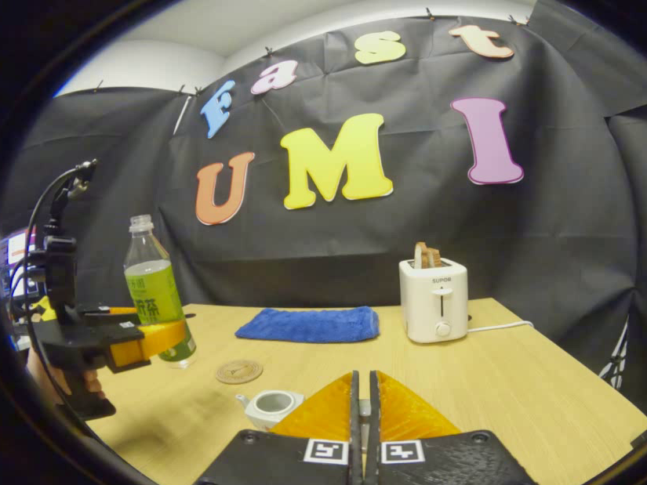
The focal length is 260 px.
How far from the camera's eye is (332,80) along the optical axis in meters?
0.77

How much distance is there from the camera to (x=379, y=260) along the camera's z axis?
0.68m

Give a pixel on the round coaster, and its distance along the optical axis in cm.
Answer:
(239, 371), 38.8 cm

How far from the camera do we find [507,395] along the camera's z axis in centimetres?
20.0

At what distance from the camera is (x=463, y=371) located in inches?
11.59

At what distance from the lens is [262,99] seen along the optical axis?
0.90 meters

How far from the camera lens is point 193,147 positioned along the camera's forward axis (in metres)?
1.06

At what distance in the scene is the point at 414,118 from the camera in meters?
0.63

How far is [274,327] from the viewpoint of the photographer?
0.59 meters

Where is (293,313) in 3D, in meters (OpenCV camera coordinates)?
(-0.088, 0.219, 0.668)

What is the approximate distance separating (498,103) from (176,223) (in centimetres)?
132.0

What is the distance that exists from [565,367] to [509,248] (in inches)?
16.55

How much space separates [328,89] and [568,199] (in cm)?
89.1

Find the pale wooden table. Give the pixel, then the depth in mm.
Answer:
[491,381], 242 mm

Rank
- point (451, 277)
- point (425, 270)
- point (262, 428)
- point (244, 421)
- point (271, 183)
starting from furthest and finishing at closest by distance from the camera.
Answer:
1. point (271, 183)
2. point (425, 270)
3. point (451, 277)
4. point (244, 421)
5. point (262, 428)

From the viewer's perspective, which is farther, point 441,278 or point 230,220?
point 230,220

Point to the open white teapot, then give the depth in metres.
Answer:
[271,406], 0.229 metres

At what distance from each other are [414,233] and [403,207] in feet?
0.28

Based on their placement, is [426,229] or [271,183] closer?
[426,229]

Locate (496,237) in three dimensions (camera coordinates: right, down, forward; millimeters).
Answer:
(452, -24, 549)
